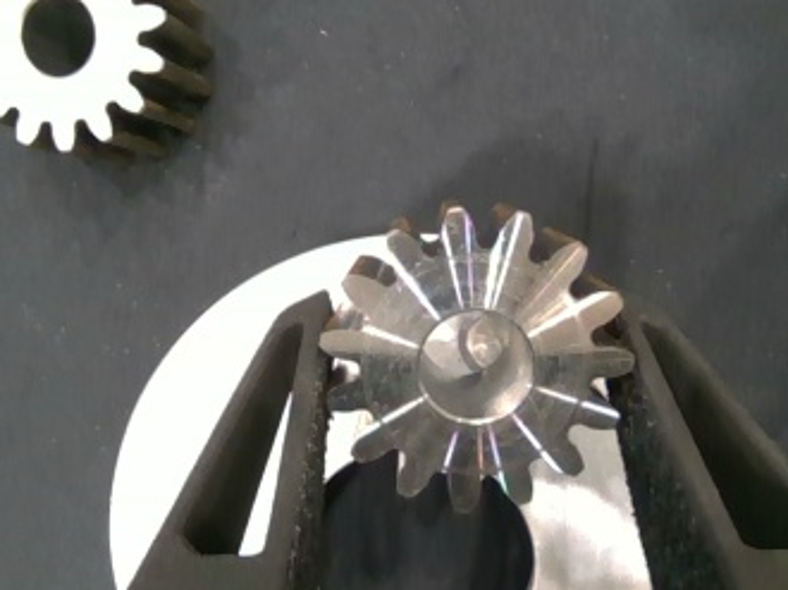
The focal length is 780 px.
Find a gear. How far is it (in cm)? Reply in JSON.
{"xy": [464, 326], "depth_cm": 10.4}
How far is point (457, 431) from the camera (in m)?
0.106
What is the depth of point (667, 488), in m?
0.092
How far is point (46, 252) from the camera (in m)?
0.176
